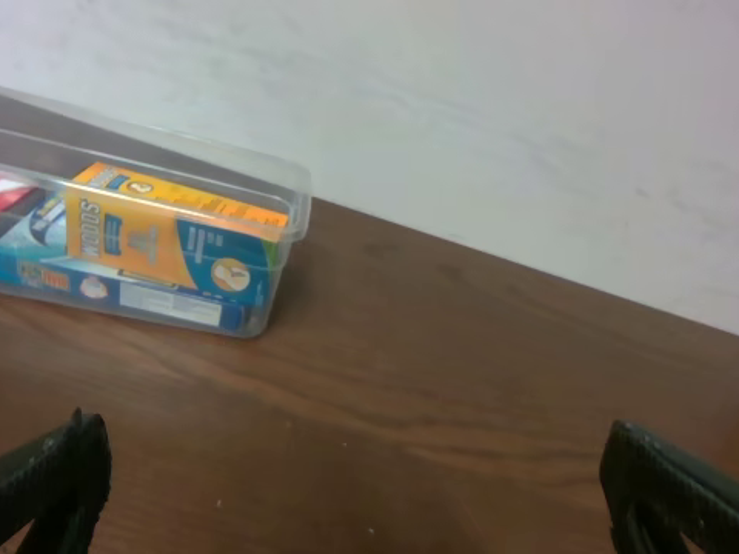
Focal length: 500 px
### From the camera's point of view, which is nearer: the spot at column 250, row 257 or the spot at column 499, row 74?
(A) the spot at column 499, row 74
(B) the spot at column 250, row 257
(B)

### Pick the nearer of the spot at column 564, row 473 and the spot at column 658, row 46.
(A) the spot at column 564, row 473
(B) the spot at column 658, row 46
(A)

### Estimate the distance between the camera and the spot at column 487, row 445.
(A) 13.6 inches
(B) 20.2 inches
(A)

### What distance is the spot at column 33, row 73 from the camera at?
(A) 14.8 inches
(B) 22.6 inches
(B)

